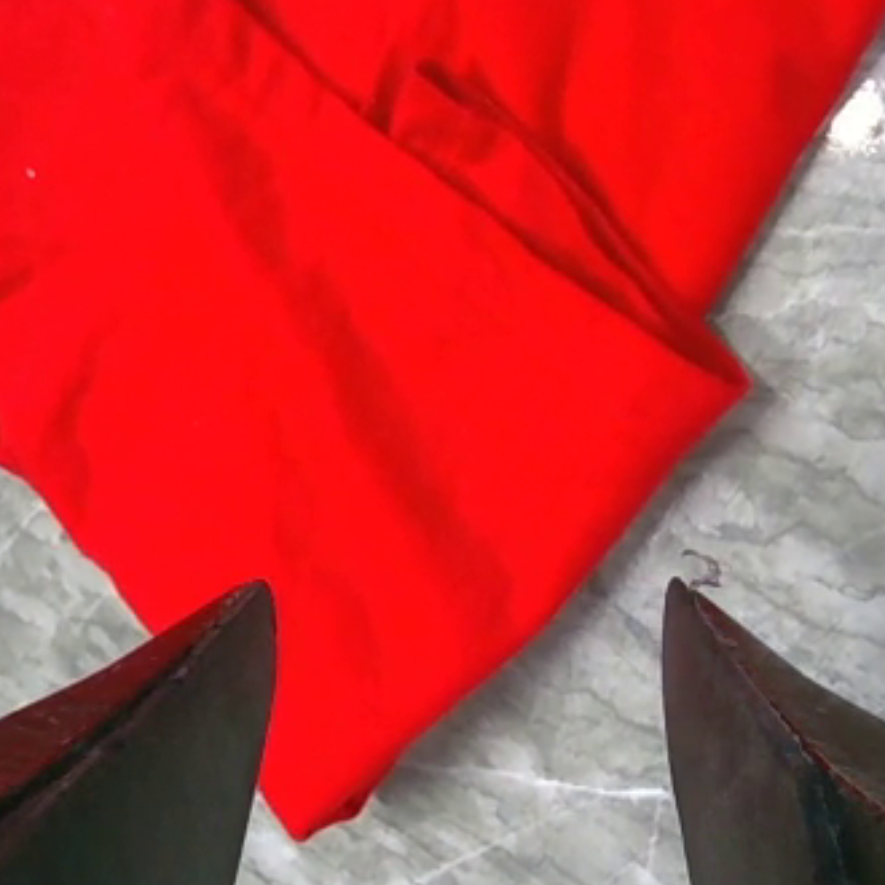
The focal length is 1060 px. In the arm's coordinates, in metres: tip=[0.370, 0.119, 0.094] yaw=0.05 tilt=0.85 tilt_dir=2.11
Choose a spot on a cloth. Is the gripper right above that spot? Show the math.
Cloth: pixel (299, 197)
Spot straight below the gripper: (666, 516)
Gap right in the image ≈ -0.082 m
Gap up in the image ≈ 0.068 m
Image right, in the arm's axes = (cos(yaw), sin(yaw)) = (cos(0.05), sin(0.05)) = (0.999, 0.050)
Image up, in the arm's axes = (-sin(yaw), cos(yaw)) = (-0.050, 0.999)
Move = gap right · image right + gap up · image up = -0.082 · (0.999, 0.050) + 0.068 · (-0.050, 0.999) = (-0.085, 0.064) m
Target = tip + move = (0.370, 0.119) + (-0.085, 0.064) = (0.285, 0.183) m
Length of the move = √((-0.085)² + 0.064²) = 0.106 m
Lined up (within 0.02 m)? 0.106 ≥ 0.02, so no
